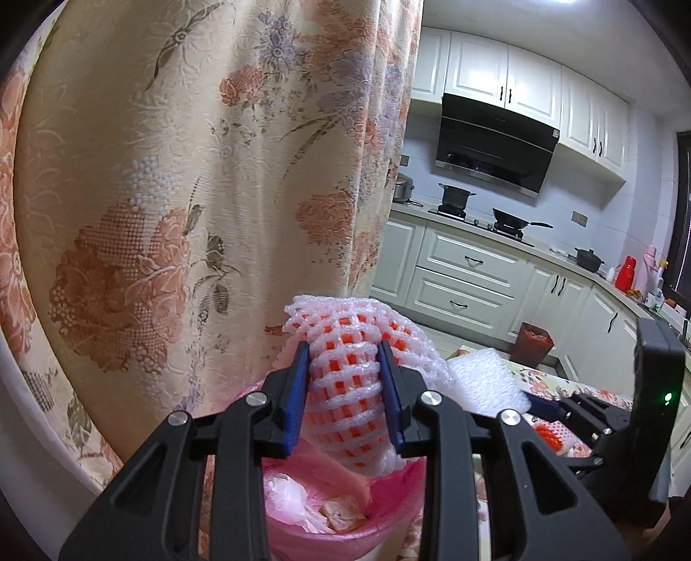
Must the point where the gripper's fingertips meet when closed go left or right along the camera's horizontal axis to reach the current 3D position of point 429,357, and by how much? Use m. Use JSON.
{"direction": "right", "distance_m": 0.044}

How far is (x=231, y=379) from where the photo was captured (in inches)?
10.20

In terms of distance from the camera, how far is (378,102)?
348 mm

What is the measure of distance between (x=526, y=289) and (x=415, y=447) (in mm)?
1851

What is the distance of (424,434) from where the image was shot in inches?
2.64

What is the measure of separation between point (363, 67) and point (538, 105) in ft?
6.460

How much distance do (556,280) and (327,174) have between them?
1.811 meters

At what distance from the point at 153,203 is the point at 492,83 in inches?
84.36

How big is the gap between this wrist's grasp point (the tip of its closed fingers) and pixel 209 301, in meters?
0.135

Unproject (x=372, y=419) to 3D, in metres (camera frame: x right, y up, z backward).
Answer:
(0.012, -0.055, -0.097)

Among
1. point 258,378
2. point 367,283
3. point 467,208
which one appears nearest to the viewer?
point 258,378

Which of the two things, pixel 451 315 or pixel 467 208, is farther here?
pixel 467 208

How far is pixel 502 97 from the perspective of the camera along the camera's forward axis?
1279 mm

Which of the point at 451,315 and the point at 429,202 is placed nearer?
the point at 451,315

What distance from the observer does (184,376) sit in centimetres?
14.6

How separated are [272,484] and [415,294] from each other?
1.640 m

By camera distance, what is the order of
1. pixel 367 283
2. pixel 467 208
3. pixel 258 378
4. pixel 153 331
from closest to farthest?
pixel 153 331
pixel 258 378
pixel 367 283
pixel 467 208

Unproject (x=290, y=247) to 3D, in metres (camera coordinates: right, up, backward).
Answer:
(-0.057, 0.039, -0.278)

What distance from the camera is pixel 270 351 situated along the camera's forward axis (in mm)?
320

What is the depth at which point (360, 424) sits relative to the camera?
0.317 ft

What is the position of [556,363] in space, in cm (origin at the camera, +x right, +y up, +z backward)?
(163.2, -60.9, -149.2)

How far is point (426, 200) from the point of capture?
206.0 centimetres

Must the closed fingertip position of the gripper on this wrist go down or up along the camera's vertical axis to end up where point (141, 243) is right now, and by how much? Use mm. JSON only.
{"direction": "up", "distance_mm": 54}

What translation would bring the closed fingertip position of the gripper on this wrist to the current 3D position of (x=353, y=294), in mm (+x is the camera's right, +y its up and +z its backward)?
(18, 14, -406)

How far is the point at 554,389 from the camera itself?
1.490 feet

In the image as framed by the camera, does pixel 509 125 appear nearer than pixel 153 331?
No

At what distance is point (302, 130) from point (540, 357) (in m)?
1.861
